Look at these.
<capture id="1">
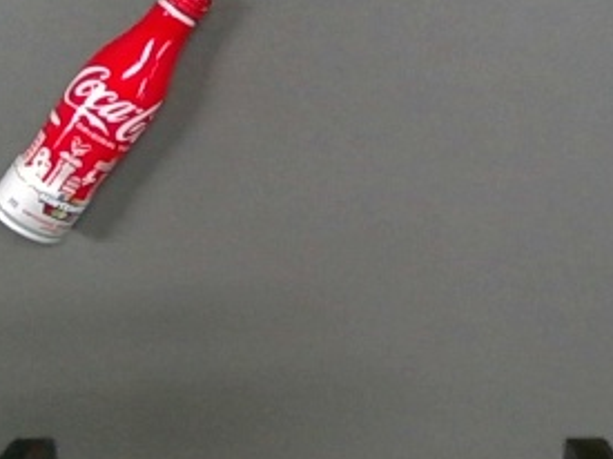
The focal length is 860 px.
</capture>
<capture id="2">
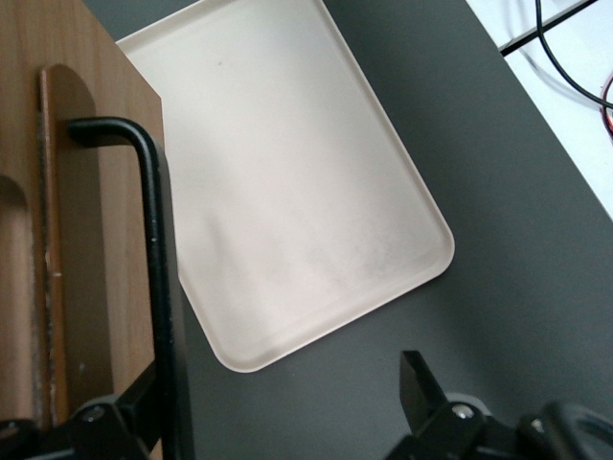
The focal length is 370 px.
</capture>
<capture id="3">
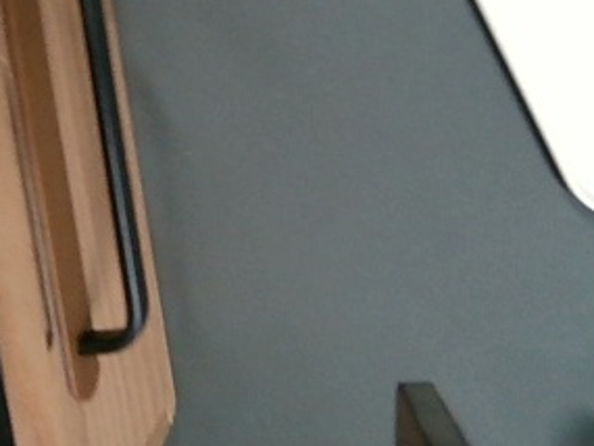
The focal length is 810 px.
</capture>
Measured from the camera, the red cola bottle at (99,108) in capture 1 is 53.1 centimeters away.
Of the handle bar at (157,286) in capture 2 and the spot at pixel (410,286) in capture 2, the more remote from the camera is the spot at pixel (410,286) in capture 2.
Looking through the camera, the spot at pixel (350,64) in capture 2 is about 40.6 centimeters away.
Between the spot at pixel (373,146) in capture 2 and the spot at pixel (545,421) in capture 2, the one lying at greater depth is the spot at pixel (373,146) in capture 2.
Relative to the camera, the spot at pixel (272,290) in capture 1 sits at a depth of 60.3 centimeters.
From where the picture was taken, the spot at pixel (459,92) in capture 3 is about 43.6 centimeters away.
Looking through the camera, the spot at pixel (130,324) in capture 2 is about 16.9 centimeters away.
